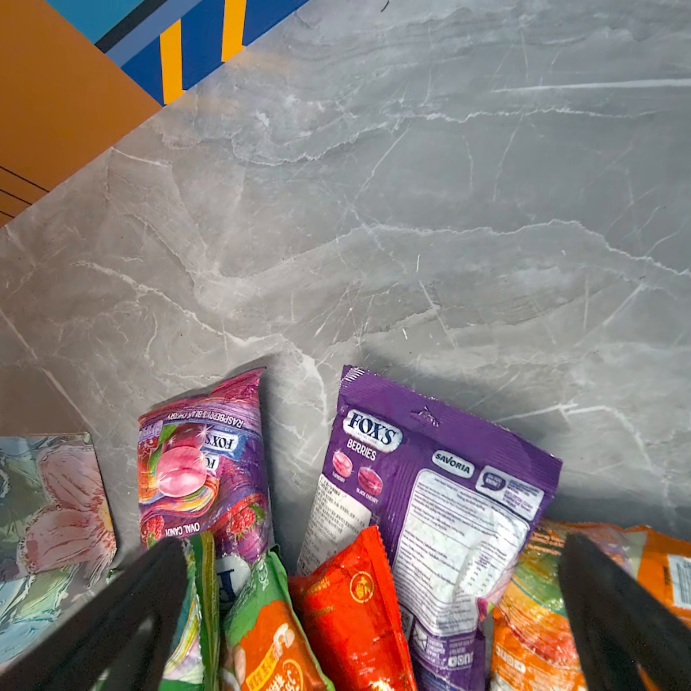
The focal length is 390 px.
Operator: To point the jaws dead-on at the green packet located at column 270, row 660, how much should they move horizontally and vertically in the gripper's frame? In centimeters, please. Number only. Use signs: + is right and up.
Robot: [-4.9, -13.7]
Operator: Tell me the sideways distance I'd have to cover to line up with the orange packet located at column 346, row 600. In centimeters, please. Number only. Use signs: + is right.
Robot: -1.0
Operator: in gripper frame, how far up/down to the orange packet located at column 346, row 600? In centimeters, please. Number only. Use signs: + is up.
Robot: -11.0
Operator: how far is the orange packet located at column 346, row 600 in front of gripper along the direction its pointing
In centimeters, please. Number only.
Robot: 5.5
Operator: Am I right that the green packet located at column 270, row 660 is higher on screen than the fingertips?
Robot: no
